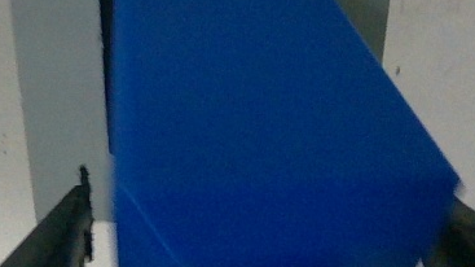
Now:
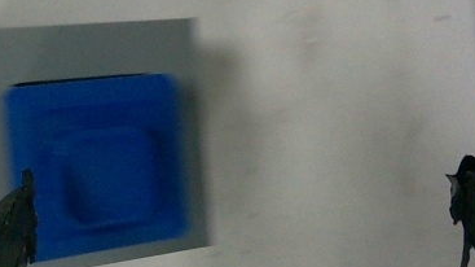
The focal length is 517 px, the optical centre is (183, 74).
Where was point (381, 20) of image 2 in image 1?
out of view
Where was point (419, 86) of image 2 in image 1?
out of view
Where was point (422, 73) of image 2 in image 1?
out of view
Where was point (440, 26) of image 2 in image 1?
out of view
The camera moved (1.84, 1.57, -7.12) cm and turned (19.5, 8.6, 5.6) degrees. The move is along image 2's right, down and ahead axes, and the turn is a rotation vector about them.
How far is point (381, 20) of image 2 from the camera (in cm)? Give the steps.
In image 1: out of view, so can't triangulate
Depth ≈ 31.4 cm
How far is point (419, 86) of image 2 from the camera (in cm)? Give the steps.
In image 1: out of view, so can't triangulate
Depth ≈ 32.1 cm
